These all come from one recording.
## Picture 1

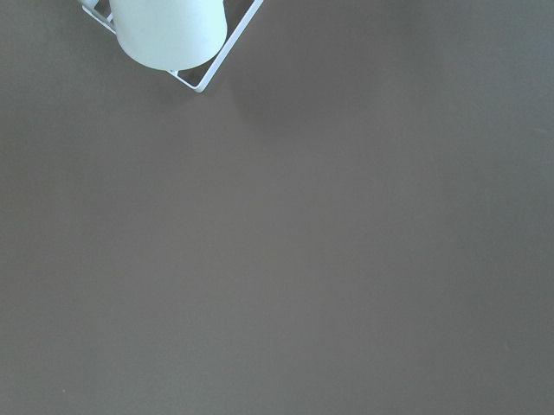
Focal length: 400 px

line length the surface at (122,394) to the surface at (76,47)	34.0 cm
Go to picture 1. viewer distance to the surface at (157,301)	38.8 cm
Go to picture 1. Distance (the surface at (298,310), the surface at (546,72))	31.4 cm
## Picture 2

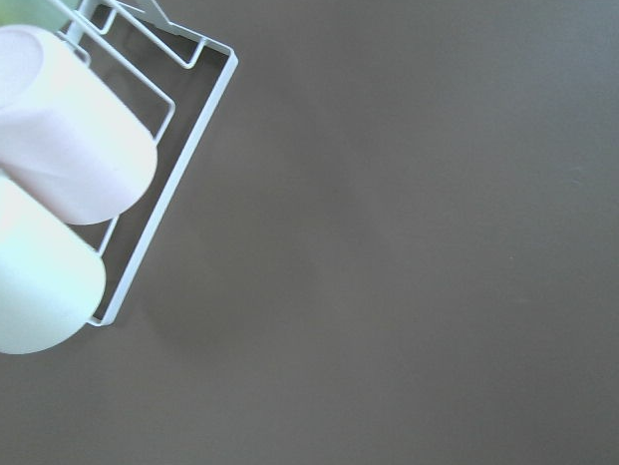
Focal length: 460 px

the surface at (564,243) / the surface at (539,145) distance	7.0 cm
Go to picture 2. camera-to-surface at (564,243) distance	31.6 cm
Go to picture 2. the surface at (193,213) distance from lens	34.1 cm
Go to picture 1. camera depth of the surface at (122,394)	39.0 cm
